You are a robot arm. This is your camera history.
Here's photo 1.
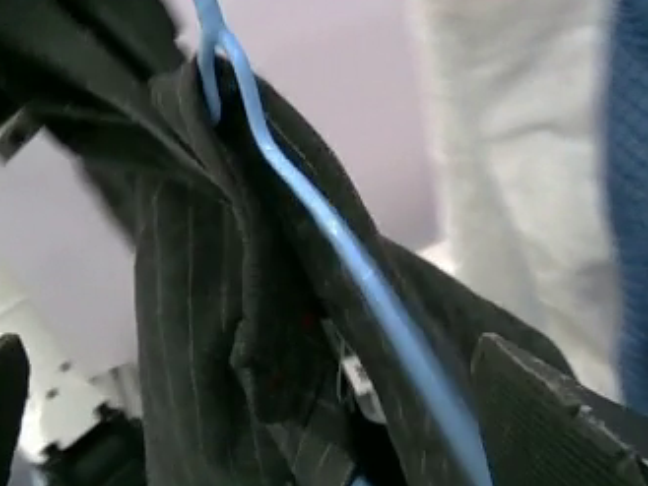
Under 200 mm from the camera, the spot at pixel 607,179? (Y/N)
N
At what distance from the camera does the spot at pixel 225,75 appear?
182 mm
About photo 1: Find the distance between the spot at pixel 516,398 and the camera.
111 mm
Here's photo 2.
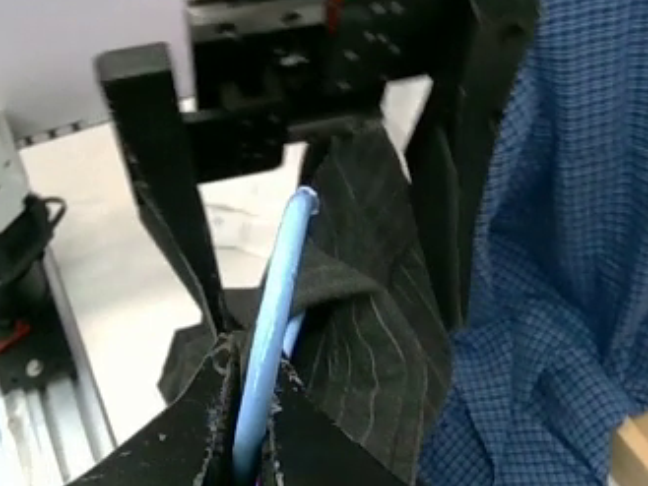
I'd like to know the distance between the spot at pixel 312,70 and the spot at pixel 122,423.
502 mm
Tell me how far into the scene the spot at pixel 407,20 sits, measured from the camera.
233 mm
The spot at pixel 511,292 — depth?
692 mm
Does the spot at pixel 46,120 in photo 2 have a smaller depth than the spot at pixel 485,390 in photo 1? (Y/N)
N
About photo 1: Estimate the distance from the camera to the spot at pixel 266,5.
829 mm
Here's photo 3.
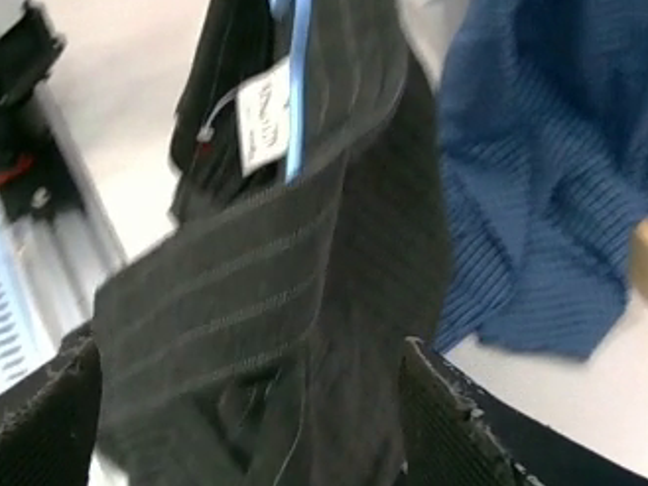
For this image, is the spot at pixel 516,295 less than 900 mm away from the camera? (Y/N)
Y
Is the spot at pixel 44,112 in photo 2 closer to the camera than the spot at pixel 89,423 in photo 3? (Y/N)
N
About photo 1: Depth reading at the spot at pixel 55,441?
119 mm
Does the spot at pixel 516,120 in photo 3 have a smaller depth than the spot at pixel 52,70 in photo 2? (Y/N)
Y
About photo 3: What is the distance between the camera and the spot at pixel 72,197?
677 mm
